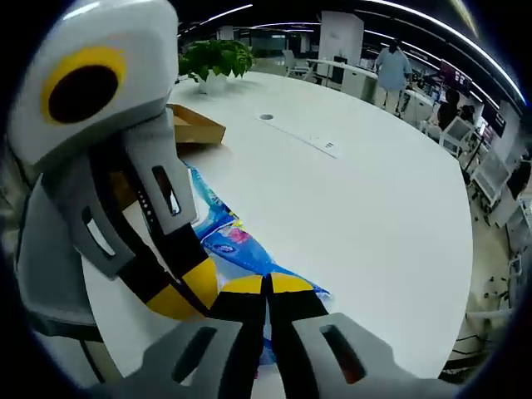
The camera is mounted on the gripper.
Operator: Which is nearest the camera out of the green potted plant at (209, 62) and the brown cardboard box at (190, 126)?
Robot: brown cardboard box
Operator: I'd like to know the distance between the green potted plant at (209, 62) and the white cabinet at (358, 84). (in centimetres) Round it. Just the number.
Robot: 269
